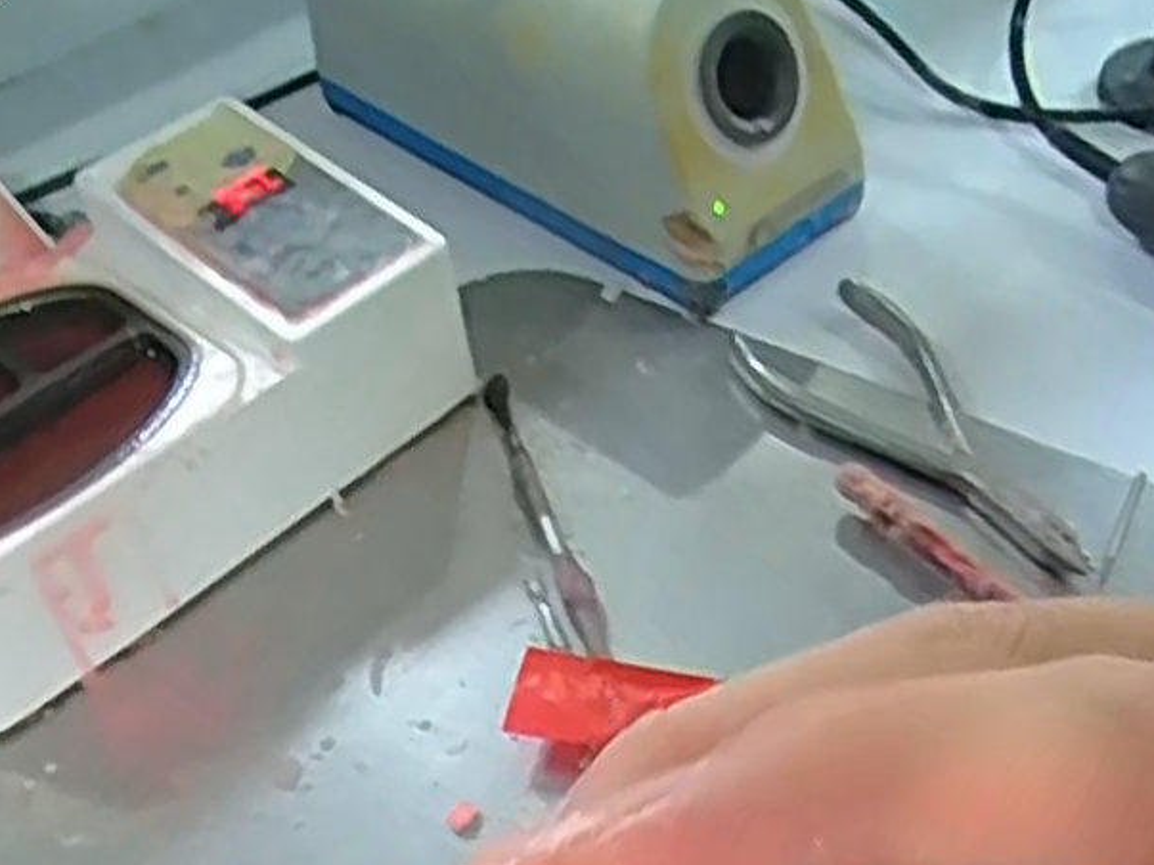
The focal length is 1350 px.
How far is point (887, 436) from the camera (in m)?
0.395
